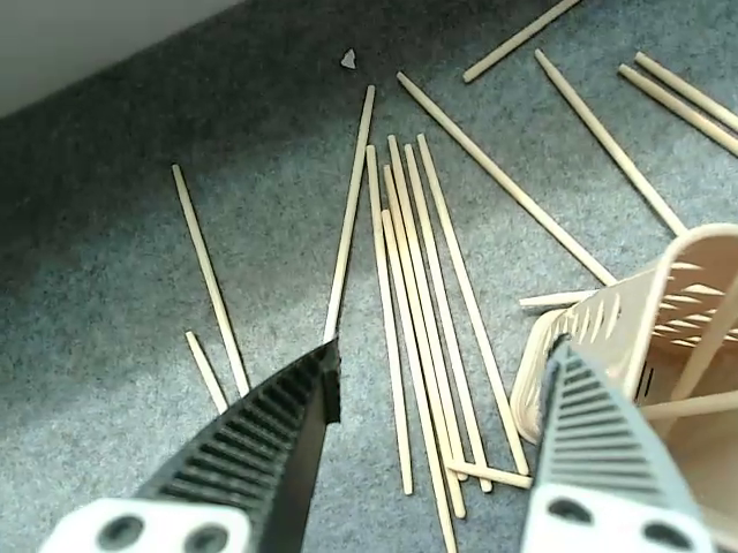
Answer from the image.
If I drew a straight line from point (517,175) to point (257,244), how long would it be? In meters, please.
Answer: 0.157 m
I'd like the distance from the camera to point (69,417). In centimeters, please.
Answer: 30.2 cm
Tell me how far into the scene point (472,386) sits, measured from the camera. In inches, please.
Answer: 11.1 in
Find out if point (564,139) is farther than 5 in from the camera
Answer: yes
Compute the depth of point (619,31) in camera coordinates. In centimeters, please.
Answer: 31.0 cm
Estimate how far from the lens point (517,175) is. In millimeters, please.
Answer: 301 mm
